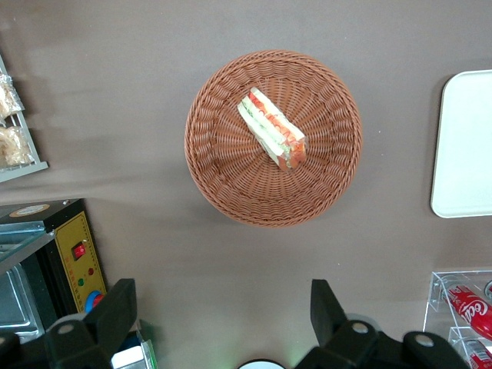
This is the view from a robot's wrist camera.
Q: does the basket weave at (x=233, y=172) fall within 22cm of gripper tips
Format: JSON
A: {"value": false}
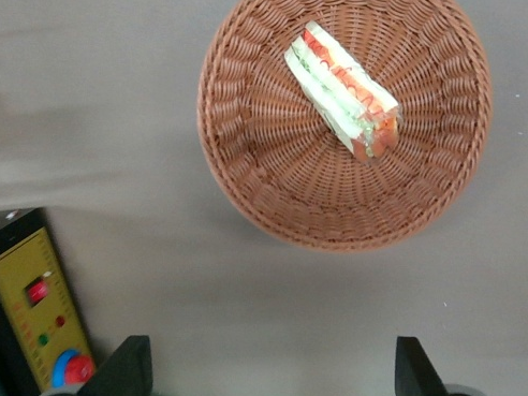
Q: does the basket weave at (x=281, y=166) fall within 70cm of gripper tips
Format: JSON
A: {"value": true}
